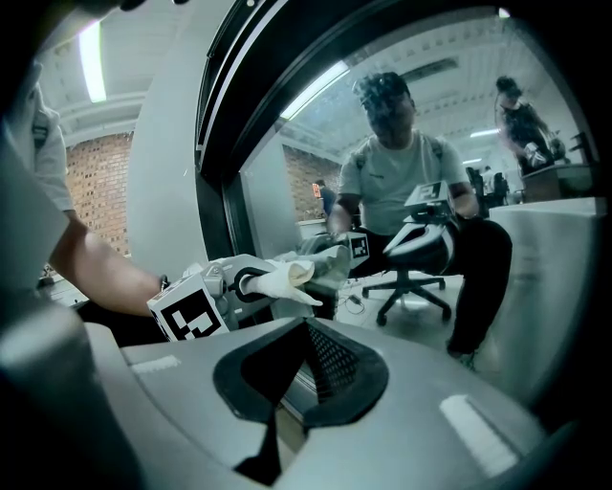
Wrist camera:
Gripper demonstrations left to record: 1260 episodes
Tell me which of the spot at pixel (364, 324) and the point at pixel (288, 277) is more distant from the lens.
The spot at pixel (364, 324) is farther.

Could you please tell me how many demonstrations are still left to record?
There are 1260 episodes left to record.

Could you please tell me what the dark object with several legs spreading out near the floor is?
It is the wheeled base of an office chair.

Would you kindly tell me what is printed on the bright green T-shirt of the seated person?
The seated person's T-shirt is pale or white, not bright green.

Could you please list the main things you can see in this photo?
People, grippers, a mirror or window, office chair, brick wall, ceiling lights

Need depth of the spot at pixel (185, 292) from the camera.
Roughly 11.6 cm.

